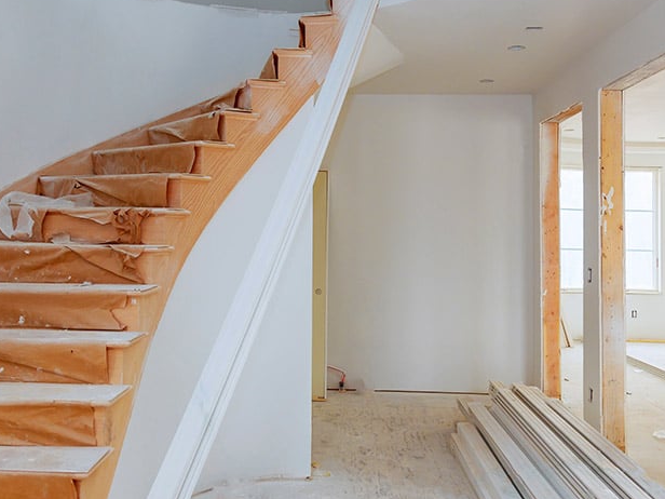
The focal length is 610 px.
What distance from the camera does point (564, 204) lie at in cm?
819

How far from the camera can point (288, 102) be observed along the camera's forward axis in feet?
10.3

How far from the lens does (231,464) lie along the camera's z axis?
10.9 feet

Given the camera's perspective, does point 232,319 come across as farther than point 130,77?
No

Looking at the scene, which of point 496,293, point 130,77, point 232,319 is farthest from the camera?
point 496,293

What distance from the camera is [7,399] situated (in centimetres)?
175

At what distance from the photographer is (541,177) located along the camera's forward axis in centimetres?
510

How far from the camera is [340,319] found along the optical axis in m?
5.40

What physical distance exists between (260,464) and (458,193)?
9.90 feet

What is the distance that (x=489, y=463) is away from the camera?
3390 mm

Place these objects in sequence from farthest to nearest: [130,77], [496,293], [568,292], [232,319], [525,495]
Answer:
1. [568,292]
2. [496,293]
3. [130,77]
4. [525,495]
5. [232,319]

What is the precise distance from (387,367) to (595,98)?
271 centimetres

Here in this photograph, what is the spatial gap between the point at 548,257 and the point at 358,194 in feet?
5.39

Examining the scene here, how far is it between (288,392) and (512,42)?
256 cm

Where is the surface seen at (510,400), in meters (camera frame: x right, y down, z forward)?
(1.14, 0.97, 4.06)

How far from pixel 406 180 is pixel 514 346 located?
5.53 feet

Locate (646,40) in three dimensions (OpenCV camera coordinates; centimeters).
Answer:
(165, -110, 331)

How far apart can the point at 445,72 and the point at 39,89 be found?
290 cm

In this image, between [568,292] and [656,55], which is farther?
[568,292]

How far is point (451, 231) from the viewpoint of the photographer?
5398 millimetres

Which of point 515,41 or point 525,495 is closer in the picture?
point 525,495

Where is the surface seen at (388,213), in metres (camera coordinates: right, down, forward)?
(0.48, -0.32, 5.40)

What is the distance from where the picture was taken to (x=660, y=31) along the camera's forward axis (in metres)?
3.16
